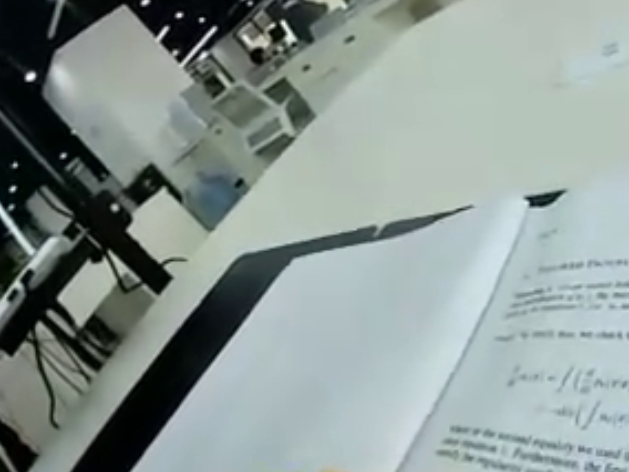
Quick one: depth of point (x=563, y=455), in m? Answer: 0.092
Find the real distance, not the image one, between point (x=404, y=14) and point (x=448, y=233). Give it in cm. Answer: 263.5
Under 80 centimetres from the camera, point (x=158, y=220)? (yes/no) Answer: no
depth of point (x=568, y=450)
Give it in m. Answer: 0.092
